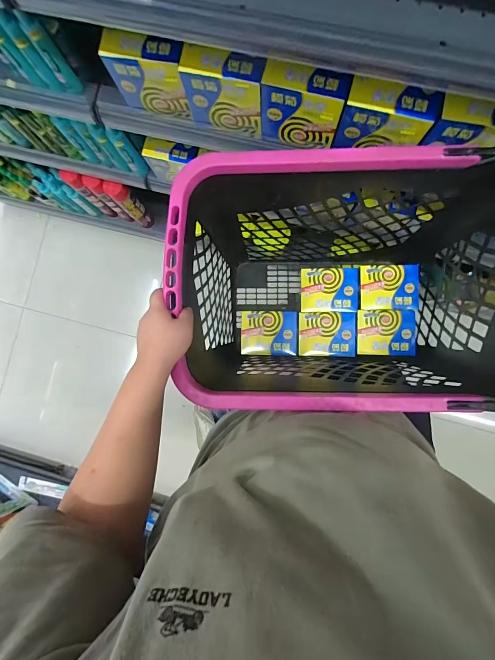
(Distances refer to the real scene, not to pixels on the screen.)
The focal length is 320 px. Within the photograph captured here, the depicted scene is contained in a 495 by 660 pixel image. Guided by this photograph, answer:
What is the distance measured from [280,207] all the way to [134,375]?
396 millimetres

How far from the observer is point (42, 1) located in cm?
44.9

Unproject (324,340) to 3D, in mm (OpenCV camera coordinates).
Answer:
(182, 24, 758)

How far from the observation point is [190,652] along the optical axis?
0.153m

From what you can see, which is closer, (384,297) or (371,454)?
(371,454)

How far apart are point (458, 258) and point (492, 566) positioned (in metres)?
0.586

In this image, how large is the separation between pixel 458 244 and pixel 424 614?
0.644 m

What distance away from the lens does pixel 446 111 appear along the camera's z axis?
18.52 inches

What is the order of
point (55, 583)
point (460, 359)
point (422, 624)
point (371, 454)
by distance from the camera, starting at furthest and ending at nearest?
point (460, 359) → point (371, 454) → point (55, 583) → point (422, 624)

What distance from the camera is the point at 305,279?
76.6cm

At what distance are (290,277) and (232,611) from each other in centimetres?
79.6

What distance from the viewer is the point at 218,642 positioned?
0.156 metres

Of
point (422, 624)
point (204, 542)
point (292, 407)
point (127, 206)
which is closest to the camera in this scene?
point (422, 624)

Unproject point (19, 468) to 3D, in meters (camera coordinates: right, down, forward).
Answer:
(-0.909, 0.550, 1.274)

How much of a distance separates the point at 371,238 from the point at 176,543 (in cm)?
71.2

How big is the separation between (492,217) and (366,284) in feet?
0.857

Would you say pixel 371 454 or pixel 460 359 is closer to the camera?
pixel 371 454

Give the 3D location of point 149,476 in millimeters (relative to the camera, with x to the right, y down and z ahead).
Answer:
(-116, 173, 378)

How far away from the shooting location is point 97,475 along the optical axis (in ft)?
1.108

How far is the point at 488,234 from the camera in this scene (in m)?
0.556

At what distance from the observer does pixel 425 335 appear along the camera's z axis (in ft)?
2.472

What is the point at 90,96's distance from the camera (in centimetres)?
63.5

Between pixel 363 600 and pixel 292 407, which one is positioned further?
pixel 292 407
